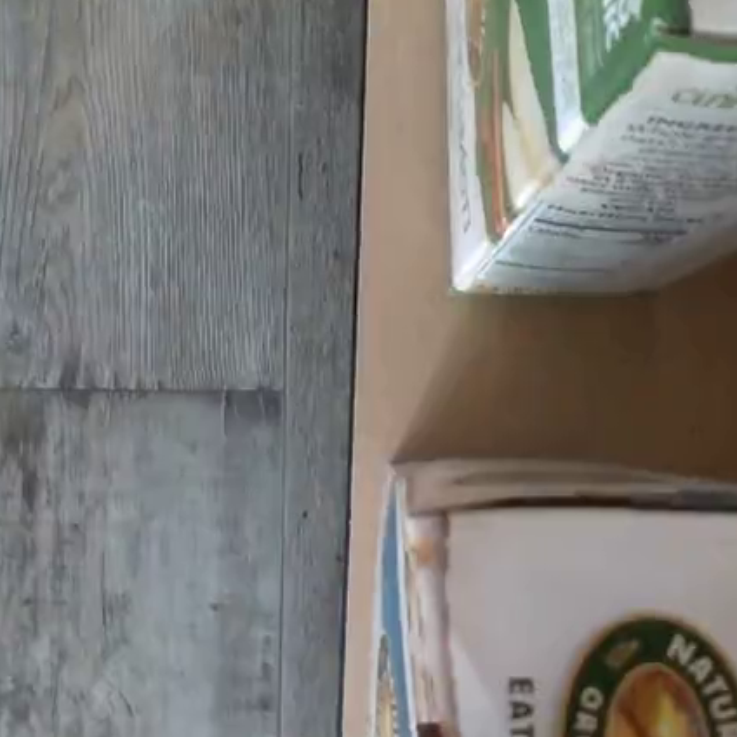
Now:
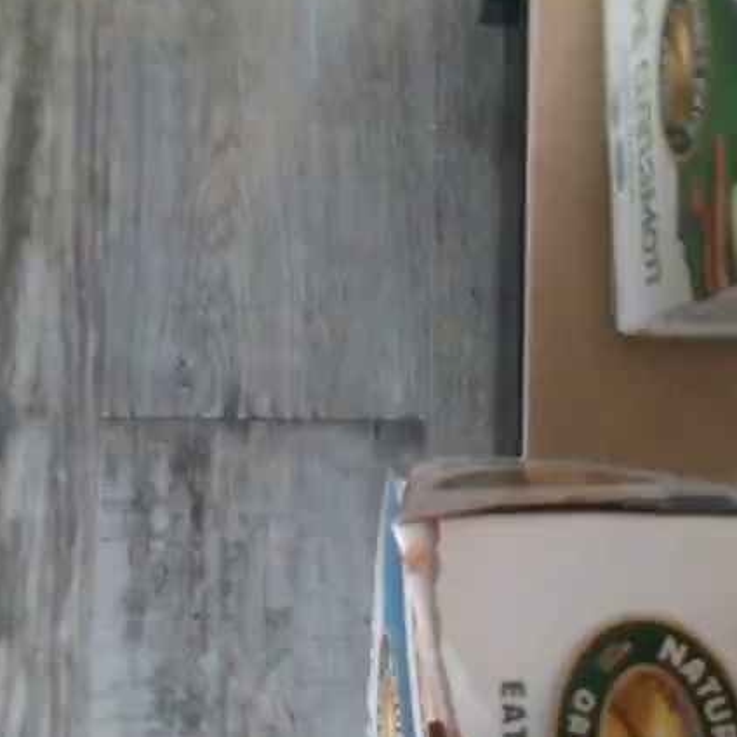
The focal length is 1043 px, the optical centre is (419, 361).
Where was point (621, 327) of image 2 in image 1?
[456, 284]
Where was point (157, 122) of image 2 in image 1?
out of view
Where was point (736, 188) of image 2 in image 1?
[504, 108]
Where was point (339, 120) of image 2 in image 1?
[194, 68]
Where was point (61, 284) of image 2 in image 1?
out of view
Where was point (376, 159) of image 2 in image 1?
[233, 110]
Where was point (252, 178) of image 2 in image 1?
[97, 129]
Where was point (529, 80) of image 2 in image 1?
[366, 15]
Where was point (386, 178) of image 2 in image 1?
[244, 130]
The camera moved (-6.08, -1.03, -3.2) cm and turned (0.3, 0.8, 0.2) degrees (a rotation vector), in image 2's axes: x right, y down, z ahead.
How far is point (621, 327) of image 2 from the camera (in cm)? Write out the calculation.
Match in image 1: (456, 284)
Lens distortion: small
With the camera's turn undone = (456, 284) rotated by (-0.3, -0.8, -0.2) degrees = (441, 289)
Parallax in x = 441 - 621 = -180 px
Pixels from centre = 441 - 419 = 22 px
Depth = (focal length * move right - pixels from centre * move ahead) / parallax = (1043 * (-6.08) - 22 * (-3.2)) / (-180) = (-6341.44 - (-70.4)) / (-180) = -6271.04 / (-180) = 34.8 cm
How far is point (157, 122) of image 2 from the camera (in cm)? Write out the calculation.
Match in image 1: out of view, so can't triangulate
Depth ≈ 43.7 cm
